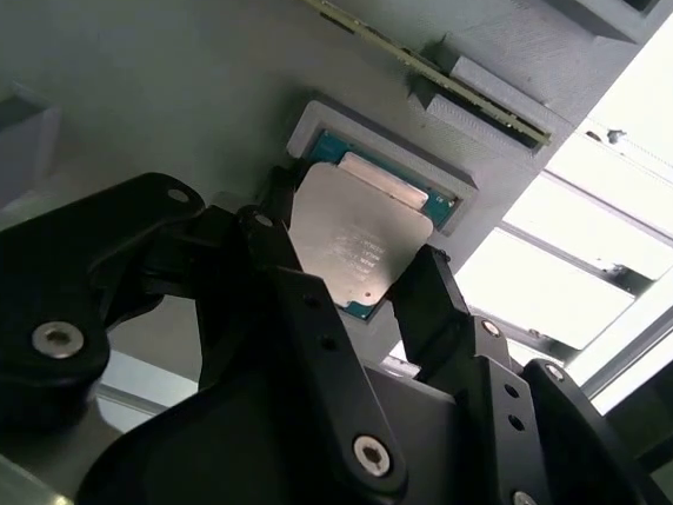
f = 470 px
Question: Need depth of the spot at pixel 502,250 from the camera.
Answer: ~171 millimeters.

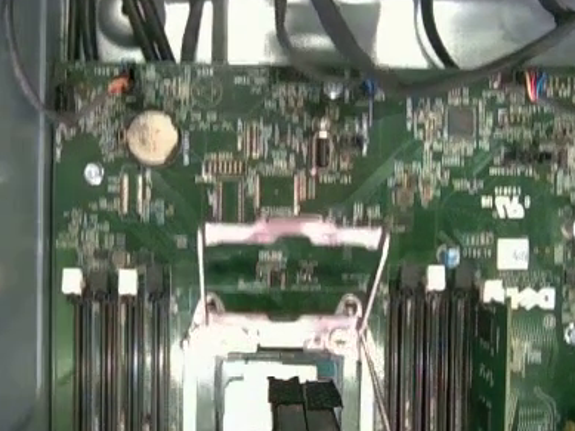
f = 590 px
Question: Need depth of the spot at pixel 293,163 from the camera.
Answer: ~235 millimeters.

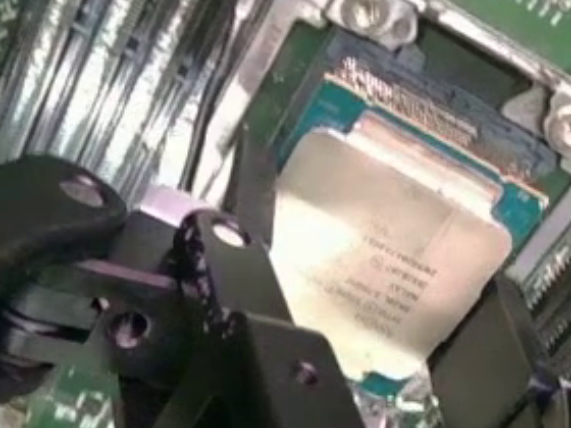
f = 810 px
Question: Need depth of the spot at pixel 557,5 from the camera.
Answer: ~153 millimeters.

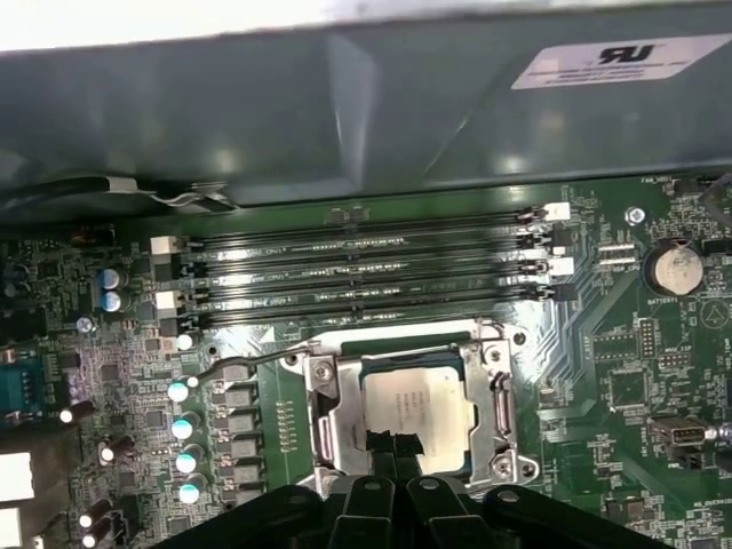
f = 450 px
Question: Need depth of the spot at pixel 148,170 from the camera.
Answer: ~136 millimeters.

